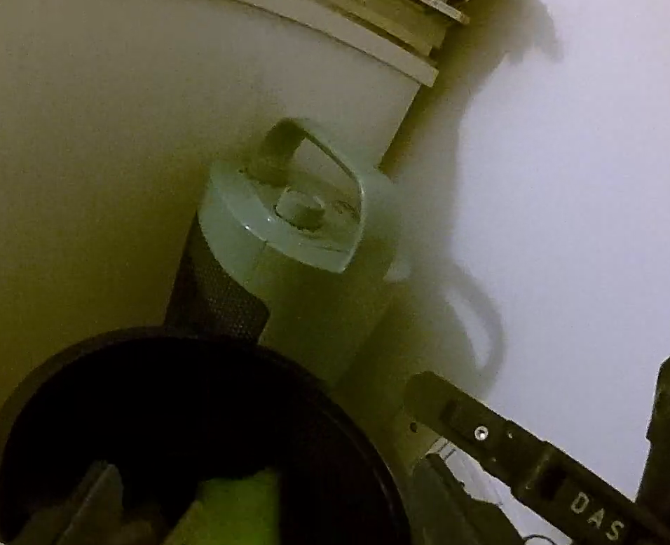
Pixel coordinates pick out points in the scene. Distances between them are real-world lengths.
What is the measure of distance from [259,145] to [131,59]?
16.4 cm

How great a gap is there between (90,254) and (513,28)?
1.829 feet

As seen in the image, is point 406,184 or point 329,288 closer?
point 329,288

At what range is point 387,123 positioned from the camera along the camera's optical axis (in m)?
0.50

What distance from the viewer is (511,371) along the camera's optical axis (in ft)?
1.30

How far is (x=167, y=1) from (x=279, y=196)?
21.5 cm

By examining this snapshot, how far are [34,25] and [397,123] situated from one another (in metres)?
0.41

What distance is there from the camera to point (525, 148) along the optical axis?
415mm

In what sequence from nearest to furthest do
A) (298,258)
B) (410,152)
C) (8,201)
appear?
(298,258)
(8,201)
(410,152)

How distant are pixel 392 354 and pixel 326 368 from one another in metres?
0.16

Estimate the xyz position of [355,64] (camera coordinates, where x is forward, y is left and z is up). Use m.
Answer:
(0.435, -0.030, 0.229)

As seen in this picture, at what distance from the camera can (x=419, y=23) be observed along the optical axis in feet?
1.41

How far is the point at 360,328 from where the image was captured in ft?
1.23

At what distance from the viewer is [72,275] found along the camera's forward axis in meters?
0.43

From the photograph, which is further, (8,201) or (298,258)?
(8,201)

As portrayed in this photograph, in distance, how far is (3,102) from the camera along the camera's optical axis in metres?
0.29

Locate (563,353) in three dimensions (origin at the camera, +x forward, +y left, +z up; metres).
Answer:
(0.355, -0.214, -0.064)

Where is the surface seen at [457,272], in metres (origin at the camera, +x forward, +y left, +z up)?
(0.469, -0.136, 0.003)

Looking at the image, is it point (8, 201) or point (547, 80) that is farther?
point (547, 80)

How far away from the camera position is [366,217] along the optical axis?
0.30 m

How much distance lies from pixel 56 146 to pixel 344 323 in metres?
0.32

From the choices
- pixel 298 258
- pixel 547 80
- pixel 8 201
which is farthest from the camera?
pixel 547 80

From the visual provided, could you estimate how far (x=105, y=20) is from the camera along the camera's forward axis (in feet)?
0.98
